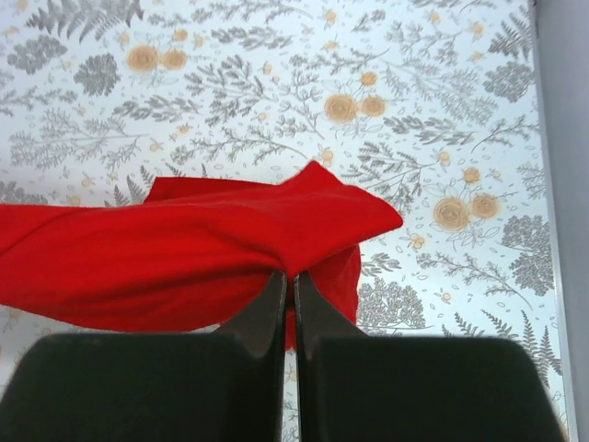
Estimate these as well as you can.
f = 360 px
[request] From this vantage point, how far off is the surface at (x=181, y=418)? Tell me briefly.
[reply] Its depth is about 2.9 centimetres.
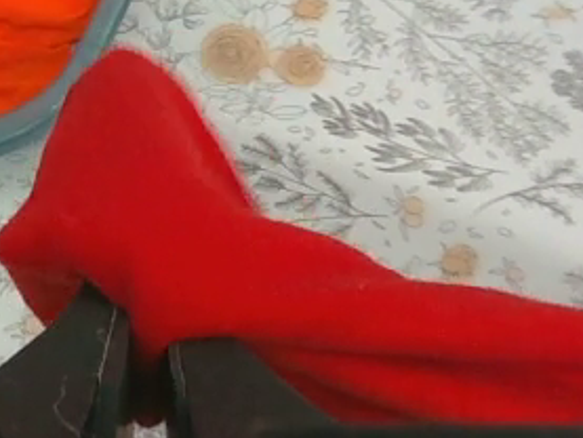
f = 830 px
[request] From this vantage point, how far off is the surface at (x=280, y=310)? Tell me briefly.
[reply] Its depth is about 12.0 centimetres.
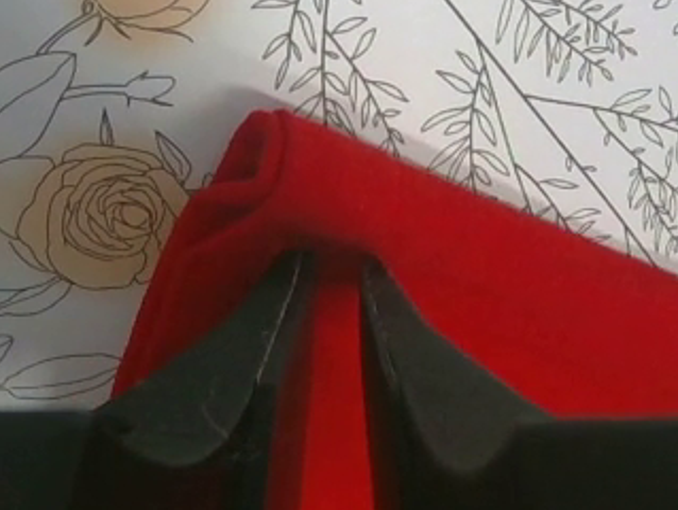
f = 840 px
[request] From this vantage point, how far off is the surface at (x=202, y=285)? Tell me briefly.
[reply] Its depth is about 14.3 centimetres.
